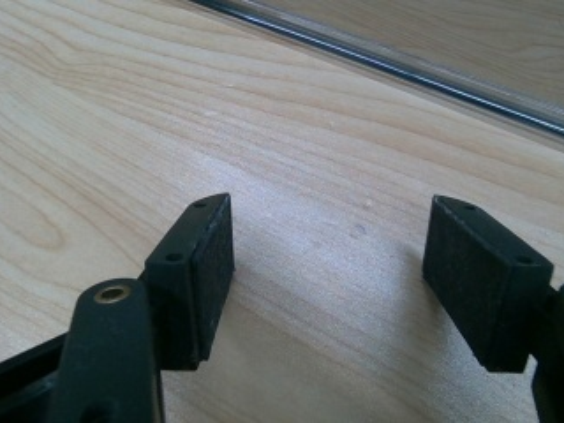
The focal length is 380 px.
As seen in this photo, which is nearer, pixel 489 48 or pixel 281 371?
pixel 281 371

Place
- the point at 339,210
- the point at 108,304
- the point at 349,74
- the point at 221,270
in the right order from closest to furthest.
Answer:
the point at 108,304, the point at 221,270, the point at 339,210, the point at 349,74

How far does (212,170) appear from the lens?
124 mm

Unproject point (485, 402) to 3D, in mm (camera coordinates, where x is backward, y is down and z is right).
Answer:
(-88, 45, 48)

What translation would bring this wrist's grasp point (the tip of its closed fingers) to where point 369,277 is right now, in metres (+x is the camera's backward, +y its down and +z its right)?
(0.007, 0.012, 0.010)

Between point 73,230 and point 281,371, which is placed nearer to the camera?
point 281,371

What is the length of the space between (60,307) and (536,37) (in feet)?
0.639

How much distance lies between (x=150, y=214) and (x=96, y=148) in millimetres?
34

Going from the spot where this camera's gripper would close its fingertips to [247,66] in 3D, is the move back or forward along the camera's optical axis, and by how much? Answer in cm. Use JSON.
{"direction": "forward", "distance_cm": 3.6}

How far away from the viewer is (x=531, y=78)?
13.9 centimetres

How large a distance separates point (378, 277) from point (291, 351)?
31 millimetres

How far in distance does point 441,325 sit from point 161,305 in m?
0.070

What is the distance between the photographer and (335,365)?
94mm

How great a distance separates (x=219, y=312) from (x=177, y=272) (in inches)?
0.80

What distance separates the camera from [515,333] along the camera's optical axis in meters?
0.064

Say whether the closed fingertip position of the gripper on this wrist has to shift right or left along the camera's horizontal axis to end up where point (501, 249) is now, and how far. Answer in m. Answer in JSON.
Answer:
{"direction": "right", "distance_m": 0.025}

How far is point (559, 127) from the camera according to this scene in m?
0.127

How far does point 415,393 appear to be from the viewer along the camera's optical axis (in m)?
0.090

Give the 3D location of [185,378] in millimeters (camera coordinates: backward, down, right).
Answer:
(-94, 41, -23)

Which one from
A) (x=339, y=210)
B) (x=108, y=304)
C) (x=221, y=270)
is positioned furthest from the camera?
(x=339, y=210)

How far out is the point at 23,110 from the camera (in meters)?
0.140

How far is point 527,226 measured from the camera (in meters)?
0.110

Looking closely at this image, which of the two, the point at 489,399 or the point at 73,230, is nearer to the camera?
the point at 489,399

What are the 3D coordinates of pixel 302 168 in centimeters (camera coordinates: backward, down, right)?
(-12.3, -1.4, 0.7)

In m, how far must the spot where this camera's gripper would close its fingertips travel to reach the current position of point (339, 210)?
0.008

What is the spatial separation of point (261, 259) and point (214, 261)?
0.103 ft

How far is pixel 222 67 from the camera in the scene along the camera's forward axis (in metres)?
0.148
